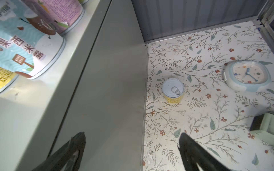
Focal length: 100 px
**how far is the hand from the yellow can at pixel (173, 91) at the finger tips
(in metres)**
about 0.289 m

